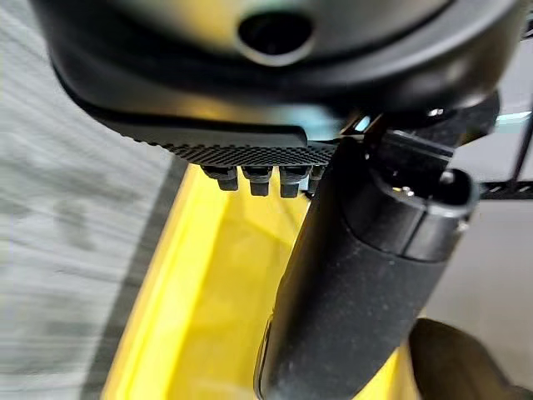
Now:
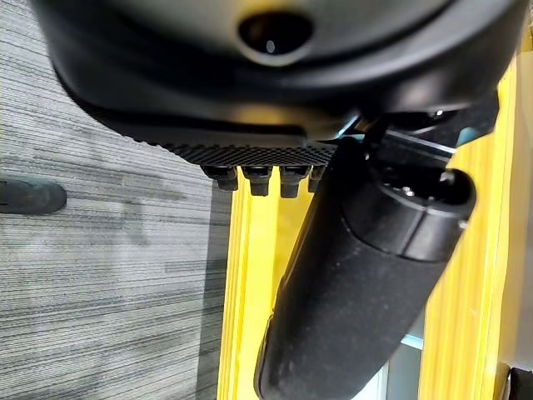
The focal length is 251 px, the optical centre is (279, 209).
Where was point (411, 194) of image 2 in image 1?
on the gripper
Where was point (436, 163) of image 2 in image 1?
on the gripper
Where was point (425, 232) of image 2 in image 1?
on the gripper
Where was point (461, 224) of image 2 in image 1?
on the gripper
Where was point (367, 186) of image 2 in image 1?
on the gripper
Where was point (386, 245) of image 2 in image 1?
on the gripper
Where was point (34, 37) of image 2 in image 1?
out of view
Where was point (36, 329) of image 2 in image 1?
out of view
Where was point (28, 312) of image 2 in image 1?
out of view
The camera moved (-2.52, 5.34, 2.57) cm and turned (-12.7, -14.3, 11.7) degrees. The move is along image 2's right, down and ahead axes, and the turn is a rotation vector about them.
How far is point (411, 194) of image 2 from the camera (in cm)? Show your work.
In image 1: it moves with the camera, so can't triangulate
Estimated depth ≈ 6.2 cm
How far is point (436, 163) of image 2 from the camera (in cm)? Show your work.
In image 1: it moves with the camera, so can't triangulate
Estimated depth ≈ 6.3 cm
